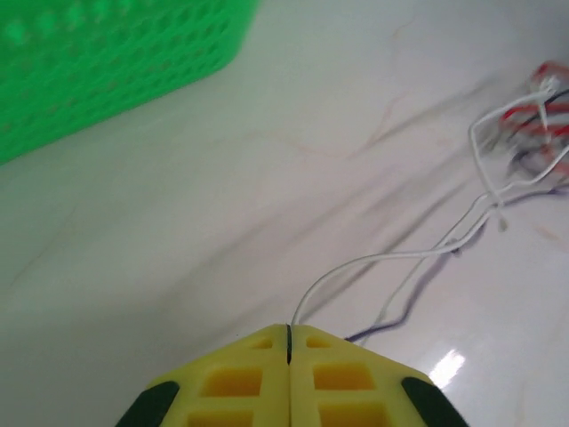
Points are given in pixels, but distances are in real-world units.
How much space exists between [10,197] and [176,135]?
2.79 inches

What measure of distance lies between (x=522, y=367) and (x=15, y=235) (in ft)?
0.734

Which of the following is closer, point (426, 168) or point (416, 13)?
point (426, 168)

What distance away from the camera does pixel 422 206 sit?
0.178 metres

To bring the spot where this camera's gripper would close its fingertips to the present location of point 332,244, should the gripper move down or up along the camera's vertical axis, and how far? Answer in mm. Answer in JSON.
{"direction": "up", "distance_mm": 21}

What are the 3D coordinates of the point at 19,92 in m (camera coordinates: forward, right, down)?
(0.105, -0.081, -0.037)

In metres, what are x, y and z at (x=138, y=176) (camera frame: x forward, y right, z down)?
(0.153, -0.064, -0.016)

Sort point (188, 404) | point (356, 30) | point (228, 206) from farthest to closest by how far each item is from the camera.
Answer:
point (356, 30)
point (228, 206)
point (188, 404)

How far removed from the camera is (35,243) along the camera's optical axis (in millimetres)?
135

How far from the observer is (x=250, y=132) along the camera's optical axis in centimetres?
17.2

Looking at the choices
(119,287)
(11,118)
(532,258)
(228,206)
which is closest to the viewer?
(11,118)

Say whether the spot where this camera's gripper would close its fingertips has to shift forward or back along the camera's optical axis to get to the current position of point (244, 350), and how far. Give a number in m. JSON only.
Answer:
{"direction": "back", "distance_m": 0.017}

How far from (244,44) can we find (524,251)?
0.185 meters

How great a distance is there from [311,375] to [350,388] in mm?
13

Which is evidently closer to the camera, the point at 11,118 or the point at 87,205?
the point at 11,118

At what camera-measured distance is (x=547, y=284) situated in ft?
0.580

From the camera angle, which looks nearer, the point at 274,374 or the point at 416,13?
the point at 274,374

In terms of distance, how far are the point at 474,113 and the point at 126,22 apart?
0.628ft

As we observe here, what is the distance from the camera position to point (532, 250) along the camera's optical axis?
0.182m

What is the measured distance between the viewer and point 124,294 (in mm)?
136

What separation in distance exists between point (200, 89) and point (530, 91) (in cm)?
20.9

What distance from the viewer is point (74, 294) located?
0.433ft

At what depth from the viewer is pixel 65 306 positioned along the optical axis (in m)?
0.130

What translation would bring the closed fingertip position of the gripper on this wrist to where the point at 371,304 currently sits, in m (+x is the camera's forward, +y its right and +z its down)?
(0.061, 0.037, 0.006)

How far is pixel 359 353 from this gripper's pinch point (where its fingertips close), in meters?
0.025

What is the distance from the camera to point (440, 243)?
0.172 meters

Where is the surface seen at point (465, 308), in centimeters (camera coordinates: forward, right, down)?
(16.3, 8.5, 4.5)
